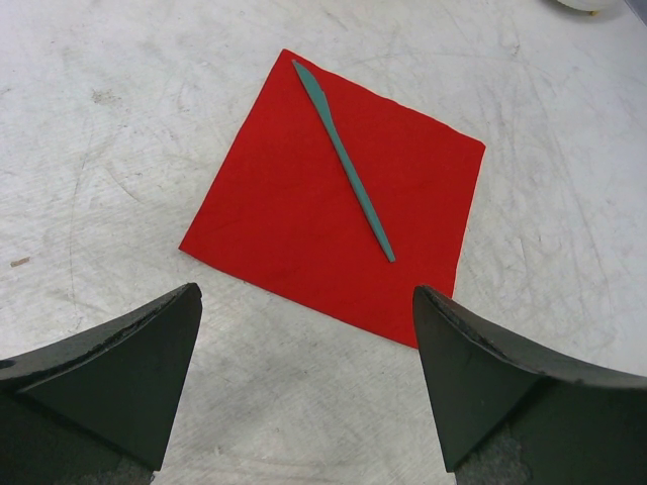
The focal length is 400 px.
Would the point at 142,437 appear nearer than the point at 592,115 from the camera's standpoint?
Yes

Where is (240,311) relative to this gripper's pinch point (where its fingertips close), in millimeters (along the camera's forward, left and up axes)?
(122, 50, -27)

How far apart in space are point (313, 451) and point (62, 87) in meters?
0.309

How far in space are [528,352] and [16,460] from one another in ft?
0.315

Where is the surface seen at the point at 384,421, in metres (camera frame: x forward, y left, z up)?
(0.275, -0.044, -0.122)

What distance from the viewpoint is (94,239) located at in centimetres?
26.0

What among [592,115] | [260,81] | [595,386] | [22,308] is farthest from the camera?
[592,115]

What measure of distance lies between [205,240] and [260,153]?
0.267 feet

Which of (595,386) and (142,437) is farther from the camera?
(142,437)

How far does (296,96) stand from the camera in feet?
1.083

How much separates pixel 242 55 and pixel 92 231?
0.611 feet

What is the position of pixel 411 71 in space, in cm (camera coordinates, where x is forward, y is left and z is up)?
(37.3, -8.6, 16.6)

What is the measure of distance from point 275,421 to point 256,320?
0.218ft

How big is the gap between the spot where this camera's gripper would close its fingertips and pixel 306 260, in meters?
0.143

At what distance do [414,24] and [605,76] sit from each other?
0.778ft

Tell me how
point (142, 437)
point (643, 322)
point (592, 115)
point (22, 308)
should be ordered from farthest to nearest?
point (592, 115), point (643, 322), point (22, 308), point (142, 437)

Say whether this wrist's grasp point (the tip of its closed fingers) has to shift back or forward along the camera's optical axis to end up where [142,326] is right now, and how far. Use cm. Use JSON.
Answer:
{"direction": "back", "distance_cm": 4.9}

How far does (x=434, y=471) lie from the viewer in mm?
274

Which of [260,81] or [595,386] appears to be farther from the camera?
[260,81]

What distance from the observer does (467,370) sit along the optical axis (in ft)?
0.312

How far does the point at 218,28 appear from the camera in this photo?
0.332 m

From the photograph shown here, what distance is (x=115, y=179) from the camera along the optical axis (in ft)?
0.901

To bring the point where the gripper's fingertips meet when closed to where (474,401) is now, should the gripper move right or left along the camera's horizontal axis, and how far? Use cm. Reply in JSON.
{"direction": "right", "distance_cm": 4.0}

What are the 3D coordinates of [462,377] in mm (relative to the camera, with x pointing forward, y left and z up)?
(98, -35, -32)

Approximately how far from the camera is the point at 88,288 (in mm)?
251

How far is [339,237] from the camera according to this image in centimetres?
30.4

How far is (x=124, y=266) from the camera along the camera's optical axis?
260mm
